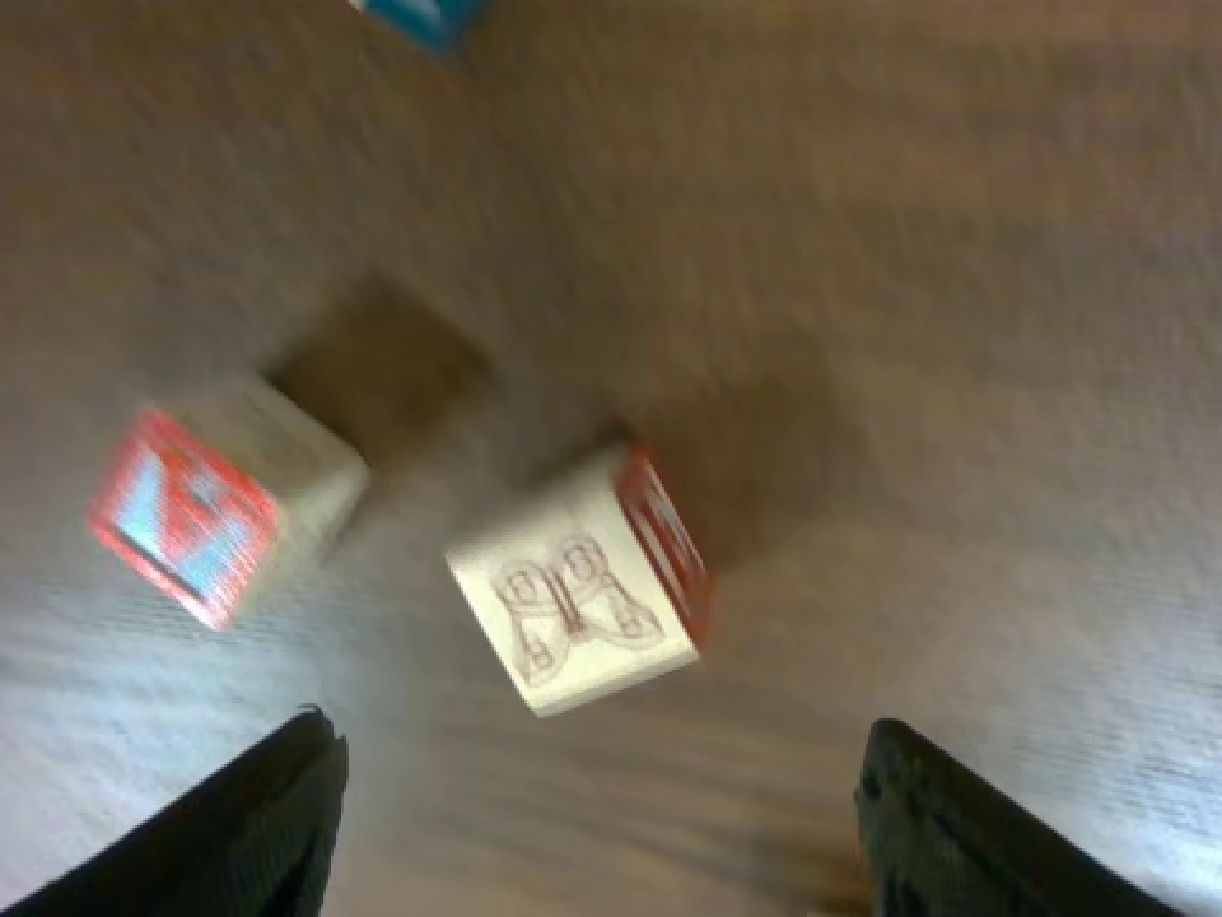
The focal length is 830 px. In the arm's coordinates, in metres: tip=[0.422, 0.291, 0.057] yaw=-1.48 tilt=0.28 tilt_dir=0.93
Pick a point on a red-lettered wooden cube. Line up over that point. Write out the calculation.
Red-lettered wooden cube: pixel (584, 582)
Going straight down, the gripper lands at: (642, 630)
Offset right in the image ≈ -0.009 m
Offset up in the image ≈ 0.008 m
Image right, in the arm's axes = (cos(yaw), sin(yaw)) = (cos(-1.48), sin(-1.48)) = (0.091, -0.996)
Image up, in the arm's axes = (-sin(yaw), cos(yaw)) = (0.996, 0.091)
Move = offset right × image right + offset up × image up = -0.009 × (0.091, -0.996) + 0.008 × (0.996, 0.091) = (0.007, 0.010) m
Goal = tip + move = (0.422, 0.291) + (0.007, 0.010) = (0.429, 0.301) m
Length of the move = √(0.007² + 0.010²) = 0.012 m
Already lined up (within 0.02 m)? 0.012 < 0.02, so yes
